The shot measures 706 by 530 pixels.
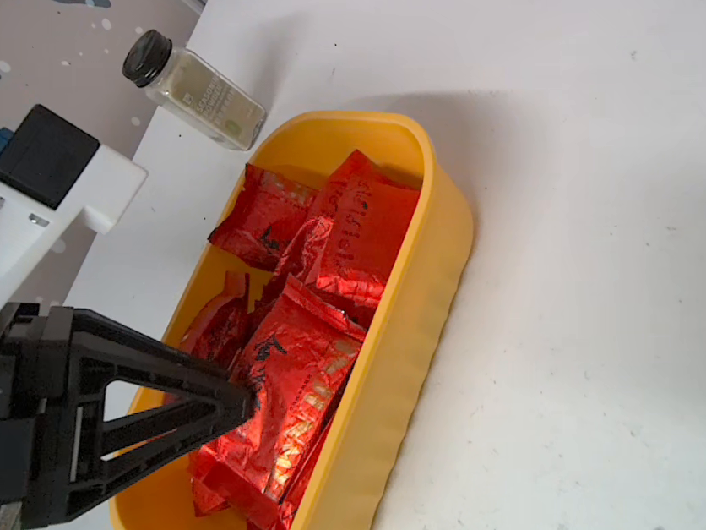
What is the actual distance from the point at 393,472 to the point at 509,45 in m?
0.260

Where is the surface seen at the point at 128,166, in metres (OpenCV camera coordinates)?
(-0.084, -0.037, 0.240)

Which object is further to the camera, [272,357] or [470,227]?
[470,227]

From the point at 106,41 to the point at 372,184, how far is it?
508mm

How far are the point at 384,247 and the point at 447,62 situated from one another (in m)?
0.168

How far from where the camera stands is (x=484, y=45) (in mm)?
380

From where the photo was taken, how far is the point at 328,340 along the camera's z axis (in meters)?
0.285

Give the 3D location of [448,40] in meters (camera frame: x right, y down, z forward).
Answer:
(0.072, -0.155, 0.407)

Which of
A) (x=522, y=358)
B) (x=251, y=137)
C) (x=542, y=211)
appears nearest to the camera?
(x=522, y=358)

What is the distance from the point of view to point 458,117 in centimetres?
37.0

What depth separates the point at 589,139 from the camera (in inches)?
11.63

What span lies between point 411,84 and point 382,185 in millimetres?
122

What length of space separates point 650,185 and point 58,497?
0.277 m

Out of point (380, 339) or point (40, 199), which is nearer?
point (40, 199)

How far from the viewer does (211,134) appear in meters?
0.513

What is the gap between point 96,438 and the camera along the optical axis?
23.6 cm

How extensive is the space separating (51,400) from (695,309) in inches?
10.08

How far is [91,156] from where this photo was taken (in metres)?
0.236

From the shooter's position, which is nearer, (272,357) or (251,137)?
(272,357)

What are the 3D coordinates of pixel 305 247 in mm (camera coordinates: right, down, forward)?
(-23, -10, 323)

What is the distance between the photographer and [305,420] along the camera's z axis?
277 millimetres

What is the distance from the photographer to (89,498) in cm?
23.5

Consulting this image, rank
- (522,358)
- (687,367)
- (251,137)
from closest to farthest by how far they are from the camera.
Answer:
(687,367) → (522,358) → (251,137)
